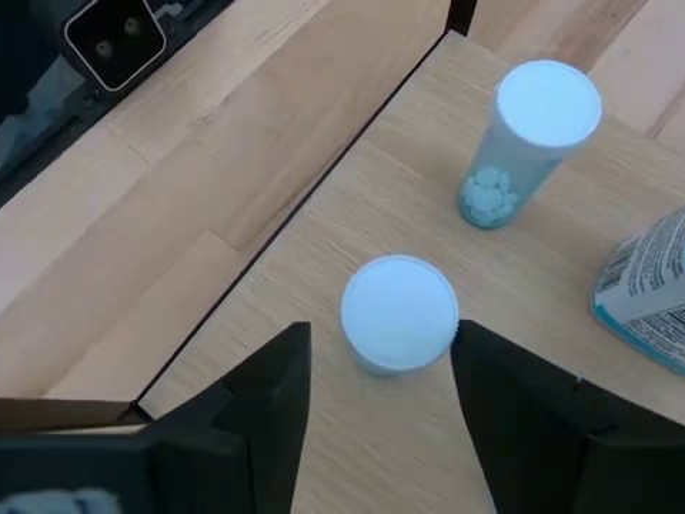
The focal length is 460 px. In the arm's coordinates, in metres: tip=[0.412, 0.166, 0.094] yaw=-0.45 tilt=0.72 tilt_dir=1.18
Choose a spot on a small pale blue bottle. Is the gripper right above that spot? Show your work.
Small pale blue bottle: at (401, 313)
Spot straight below the gripper: (381, 338)
Error right in the picture ≈ 0.004 m
Error up in the picture ≈ 0.004 m
Picture right, in the arm's axes = (cos(yaw), sin(yaw)) = (cos(-0.45), sin(-0.45)) = (0.900, -0.435)
Picture up, in the arm's axes = (-sin(yaw), cos(yaw)) = (0.435, 0.900)
Move = error right * picture right + error up * picture up = 0.004 * (0.900, -0.435) + 0.004 * (0.435, 0.900) = (0.005, 0.002) m
Target = tip + move = (0.412, 0.166) + (0.005, 0.002) = (0.417, 0.168) m
Length of the move = sqrt(0.005^2 + 0.002^2) = 0.005 m
Lined up (within 0.02 m)? 0.005 < 0.02, so yes
